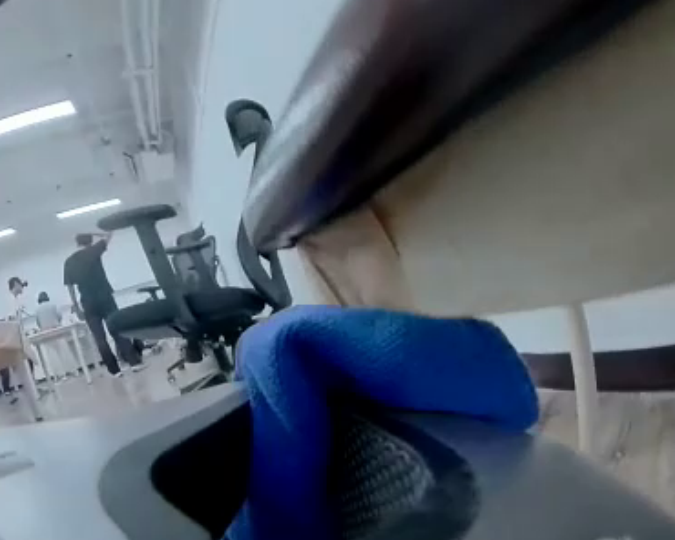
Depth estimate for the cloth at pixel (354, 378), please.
8.6 cm
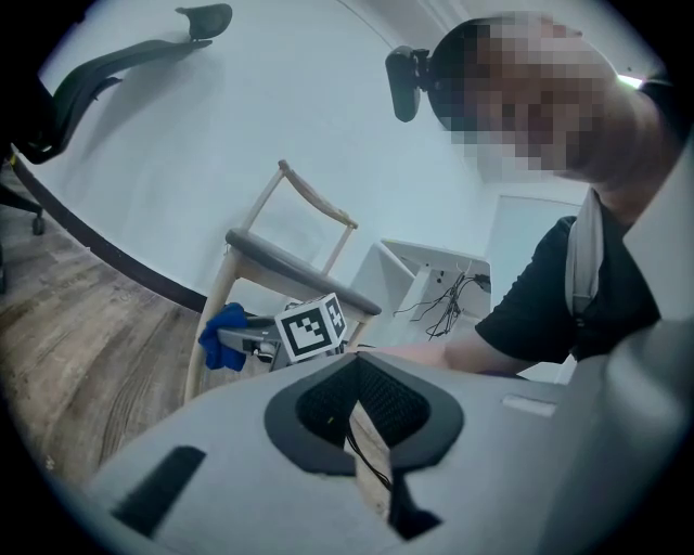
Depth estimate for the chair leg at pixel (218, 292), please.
21.2 cm
